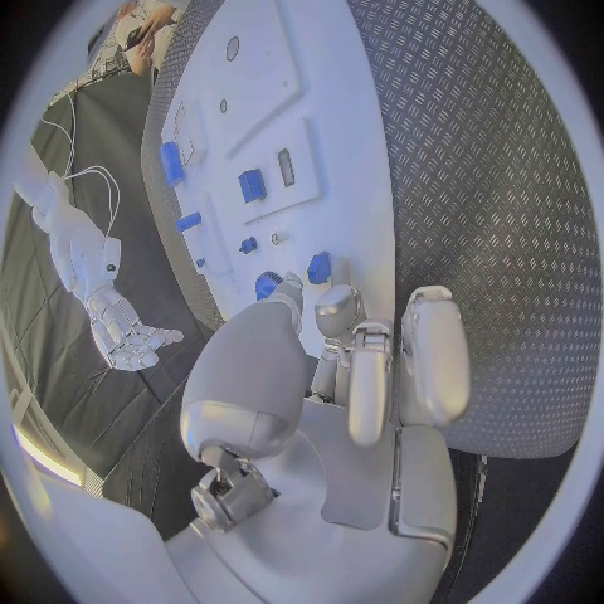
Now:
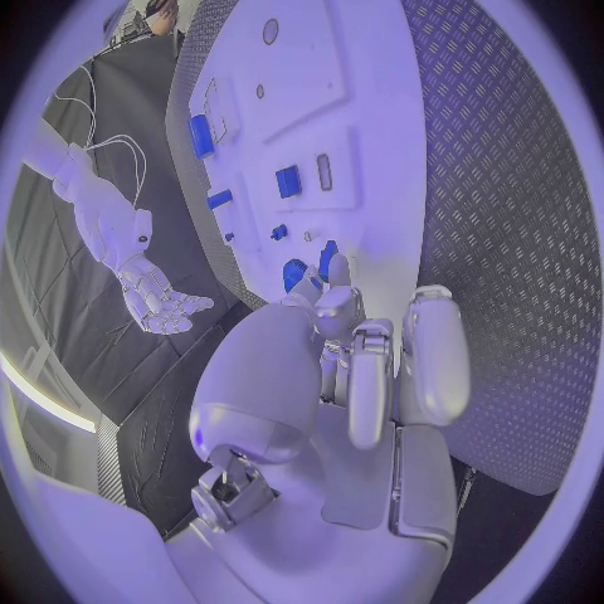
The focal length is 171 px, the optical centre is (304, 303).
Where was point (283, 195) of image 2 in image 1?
[247, 199]
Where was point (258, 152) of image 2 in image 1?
[224, 167]
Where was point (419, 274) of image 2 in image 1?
[395, 252]
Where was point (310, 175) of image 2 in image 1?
[272, 175]
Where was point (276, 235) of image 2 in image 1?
[245, 248]
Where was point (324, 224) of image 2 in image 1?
[290, 225]
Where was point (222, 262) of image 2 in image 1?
[197, 296]
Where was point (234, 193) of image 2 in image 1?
[203, 215]
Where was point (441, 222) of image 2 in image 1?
[408, 189]
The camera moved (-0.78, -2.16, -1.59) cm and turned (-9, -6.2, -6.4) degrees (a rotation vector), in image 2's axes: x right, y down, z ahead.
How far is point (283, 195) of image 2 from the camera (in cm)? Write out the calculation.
Match in image 1: (247, 199)
Lens distortion: too large to triangulate
Depth by eye: about 14.6 cm
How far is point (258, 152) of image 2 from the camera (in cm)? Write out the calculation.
Match in image 1: (224, 167)
Lens distortion: too large to triangulate
Depth by eye: about 17.0 cm
